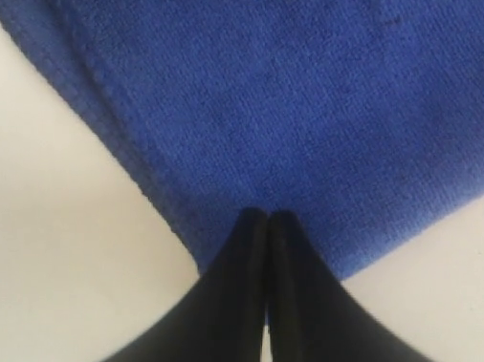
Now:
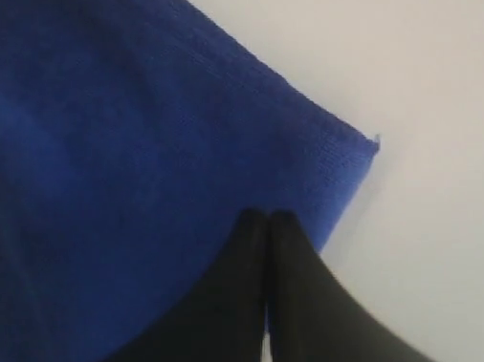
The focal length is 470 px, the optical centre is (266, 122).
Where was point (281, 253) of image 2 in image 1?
on the gripper
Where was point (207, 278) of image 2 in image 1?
on the gripper
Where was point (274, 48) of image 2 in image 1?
out of view
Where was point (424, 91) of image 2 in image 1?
out of view
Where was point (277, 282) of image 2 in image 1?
on the gripper
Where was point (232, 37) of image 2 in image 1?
out of view
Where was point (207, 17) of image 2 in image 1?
out of view
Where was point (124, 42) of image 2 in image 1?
out of view
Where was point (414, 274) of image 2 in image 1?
out of view
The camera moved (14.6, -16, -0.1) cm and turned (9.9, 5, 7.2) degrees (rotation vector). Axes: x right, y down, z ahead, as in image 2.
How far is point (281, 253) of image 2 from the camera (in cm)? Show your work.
Same point in image 1: it moves with the camera, so can't triangulate
Depth by eye ~ 9.2 cm
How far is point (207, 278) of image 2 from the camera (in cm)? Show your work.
Same point in image 1: it moves with the camera, so can't triangulate
Depth by eye ~ 8.4 cm
